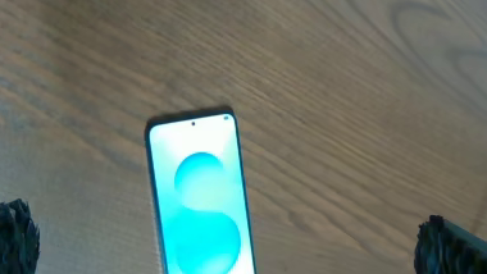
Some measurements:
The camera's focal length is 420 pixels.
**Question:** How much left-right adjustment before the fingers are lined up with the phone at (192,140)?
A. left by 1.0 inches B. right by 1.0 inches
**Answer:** A

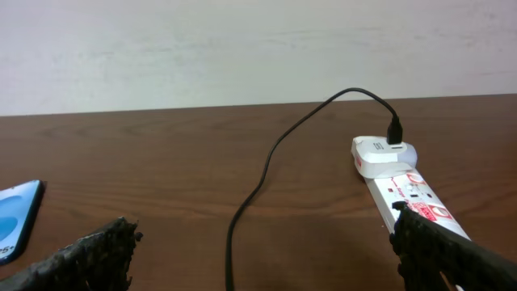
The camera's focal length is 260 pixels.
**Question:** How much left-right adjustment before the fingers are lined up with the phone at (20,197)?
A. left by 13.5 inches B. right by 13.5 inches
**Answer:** A

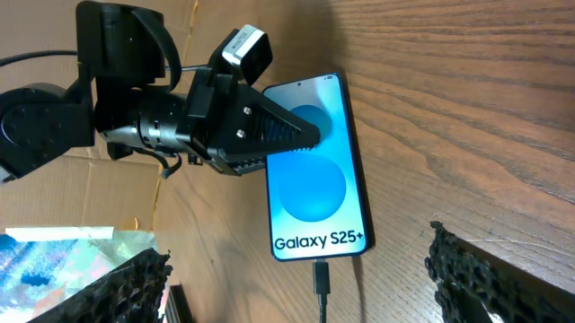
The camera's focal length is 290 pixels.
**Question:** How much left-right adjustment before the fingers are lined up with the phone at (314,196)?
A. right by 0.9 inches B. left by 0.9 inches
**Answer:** A

